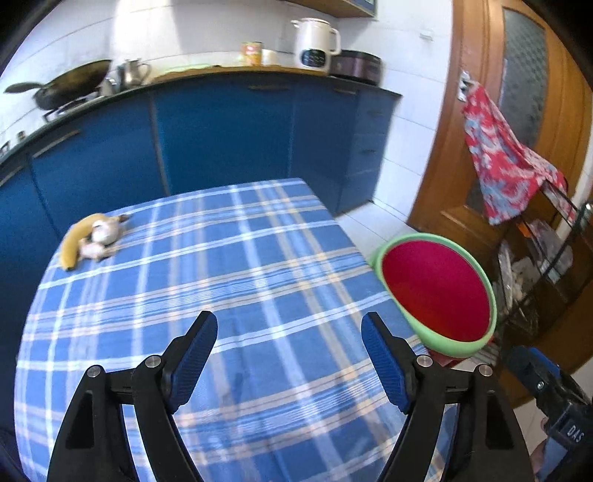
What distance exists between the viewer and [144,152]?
18.97 inches

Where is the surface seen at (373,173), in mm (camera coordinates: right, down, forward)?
(516, -504, 1314)

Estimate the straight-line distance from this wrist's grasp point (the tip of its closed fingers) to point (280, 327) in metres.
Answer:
0.104

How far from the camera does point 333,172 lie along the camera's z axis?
41.91 inches

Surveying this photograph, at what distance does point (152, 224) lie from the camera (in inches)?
13.35

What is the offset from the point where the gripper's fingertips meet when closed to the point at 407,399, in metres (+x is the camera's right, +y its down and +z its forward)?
(0.040, 0.015, -0.072)

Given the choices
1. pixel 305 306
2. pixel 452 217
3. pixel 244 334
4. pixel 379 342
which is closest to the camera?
pixel 379 342

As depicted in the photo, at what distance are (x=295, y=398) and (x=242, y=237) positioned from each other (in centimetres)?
22.6

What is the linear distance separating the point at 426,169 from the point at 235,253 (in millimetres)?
1243

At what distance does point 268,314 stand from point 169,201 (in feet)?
1.019

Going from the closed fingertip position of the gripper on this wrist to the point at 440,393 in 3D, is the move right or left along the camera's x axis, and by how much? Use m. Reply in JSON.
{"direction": "right", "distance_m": 0.051}

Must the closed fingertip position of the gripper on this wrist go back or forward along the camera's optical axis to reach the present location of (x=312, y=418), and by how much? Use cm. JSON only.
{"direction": "forward", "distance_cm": 2.8}

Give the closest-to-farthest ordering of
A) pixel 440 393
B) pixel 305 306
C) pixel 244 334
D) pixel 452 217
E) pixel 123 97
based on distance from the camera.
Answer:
1. pixel 440 393
2. pixel 244 334
3. pixel 305 306
4. pixel 123 97
5. pixel 452 217

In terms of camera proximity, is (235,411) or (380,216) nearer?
(235,411)

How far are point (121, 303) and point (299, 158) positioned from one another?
2.710 feet

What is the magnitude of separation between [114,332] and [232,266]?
0.574 ft

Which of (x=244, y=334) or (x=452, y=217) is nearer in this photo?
(x=244, y=334)

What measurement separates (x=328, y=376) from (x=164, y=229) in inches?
12.49

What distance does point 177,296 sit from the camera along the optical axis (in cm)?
24.3

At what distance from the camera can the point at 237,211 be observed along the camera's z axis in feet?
1.223

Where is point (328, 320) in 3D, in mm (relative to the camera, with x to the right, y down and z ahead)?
(40, 72, 235)

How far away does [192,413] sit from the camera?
151mm

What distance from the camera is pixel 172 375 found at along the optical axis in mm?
64

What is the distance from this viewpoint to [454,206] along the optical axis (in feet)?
3.395

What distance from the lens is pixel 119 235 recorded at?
311 mm

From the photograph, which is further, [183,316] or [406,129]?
[406,129]

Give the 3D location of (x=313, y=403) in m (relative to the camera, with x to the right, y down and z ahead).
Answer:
(0.019, 0.132, 0.169)
